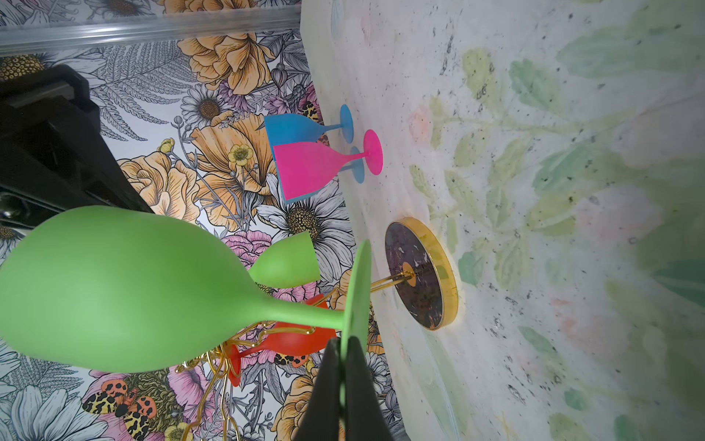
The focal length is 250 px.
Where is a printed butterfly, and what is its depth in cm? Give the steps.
Position in the image: (118, 400)
Edges: (98, 392), (149, 422)
Span in the image = √((149 − 98)² + (422 − 392)²) = 59 px
Actual span ≈ 13.3 cm
Depth = focal length × actual span ÷ span in the image = 250 × 13.3 ÷ 59 = 56.4 cm
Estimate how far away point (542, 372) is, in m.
0.218
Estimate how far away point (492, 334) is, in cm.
26.5
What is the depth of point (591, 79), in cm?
14.0
